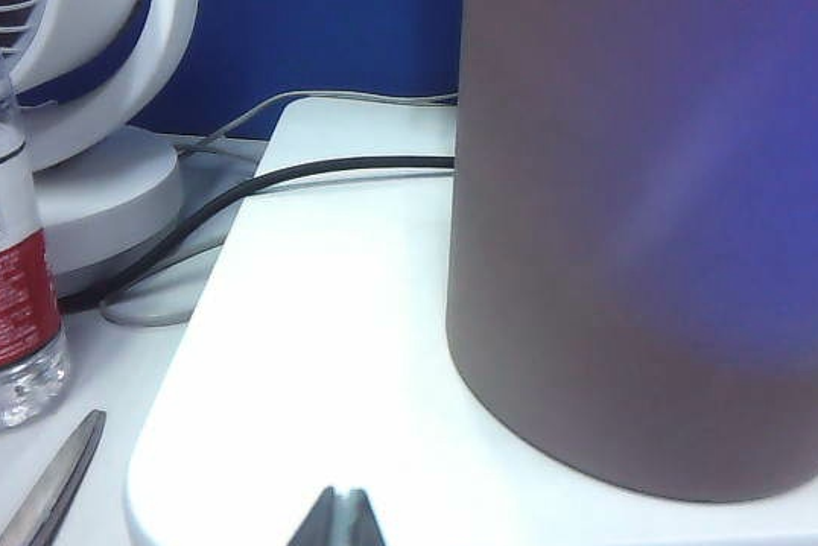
With the gripper as reference, the white fan at pixel (79, 20) sits to the left.
